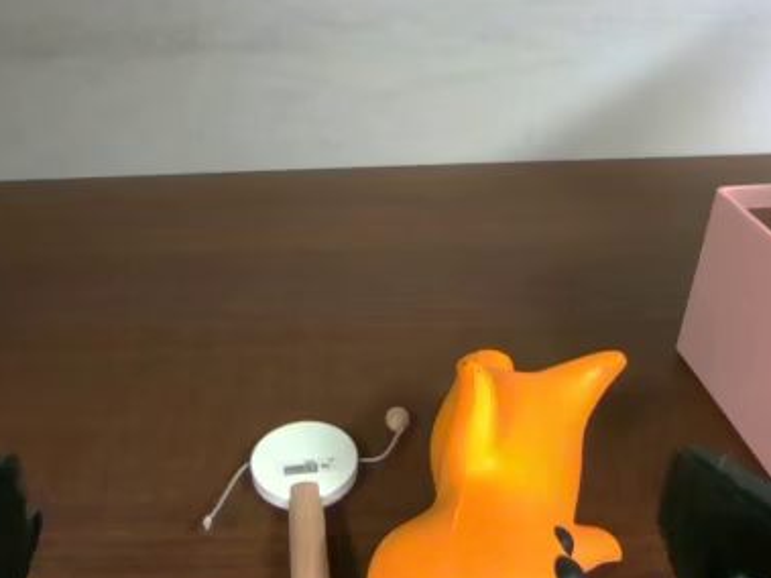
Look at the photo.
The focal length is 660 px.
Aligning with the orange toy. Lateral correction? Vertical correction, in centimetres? right 4.5; down 10.4
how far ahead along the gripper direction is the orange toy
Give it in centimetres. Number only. 7.2
